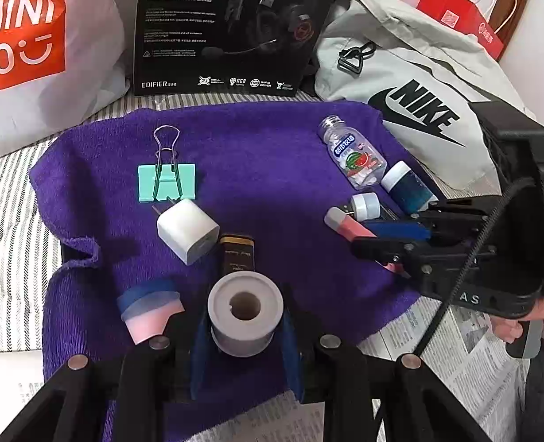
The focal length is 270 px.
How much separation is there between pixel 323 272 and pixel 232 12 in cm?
25.9

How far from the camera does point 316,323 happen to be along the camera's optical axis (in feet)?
0.297

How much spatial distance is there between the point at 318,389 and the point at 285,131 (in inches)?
9.51

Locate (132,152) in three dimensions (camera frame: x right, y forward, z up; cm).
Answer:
(-10.9, 18.9, 5.5)

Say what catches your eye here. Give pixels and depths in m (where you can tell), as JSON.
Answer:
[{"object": "white charger cube", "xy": [188, 230], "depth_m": 0.151}, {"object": "grey roll", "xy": [245, 313]}, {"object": "mint-green binder clip", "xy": [166, 181], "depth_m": 0.180}]

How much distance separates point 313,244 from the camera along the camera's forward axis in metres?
0.204

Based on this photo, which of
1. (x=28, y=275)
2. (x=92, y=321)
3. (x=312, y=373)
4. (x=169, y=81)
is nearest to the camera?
(x=312, y=373)

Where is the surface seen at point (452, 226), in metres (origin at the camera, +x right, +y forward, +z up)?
(0.141, 0.178, -0.004)

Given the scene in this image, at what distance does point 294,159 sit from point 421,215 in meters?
0.127

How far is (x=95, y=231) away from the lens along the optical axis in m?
0.146

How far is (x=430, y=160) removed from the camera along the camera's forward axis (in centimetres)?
33.6

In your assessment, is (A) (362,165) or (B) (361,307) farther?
(A) (362,165)

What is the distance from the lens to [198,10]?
19.9 centimetres

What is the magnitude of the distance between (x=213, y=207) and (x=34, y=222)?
5.62 inches

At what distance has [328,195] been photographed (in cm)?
24.0

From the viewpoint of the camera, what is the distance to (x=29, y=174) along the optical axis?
135mm

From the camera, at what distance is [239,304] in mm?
101

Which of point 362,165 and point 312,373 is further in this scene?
point 362,165
